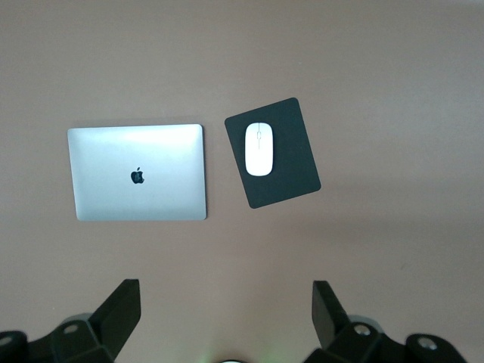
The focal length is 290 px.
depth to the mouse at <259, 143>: 24 inches
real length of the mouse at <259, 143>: 4 inches
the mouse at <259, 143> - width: 2 inches
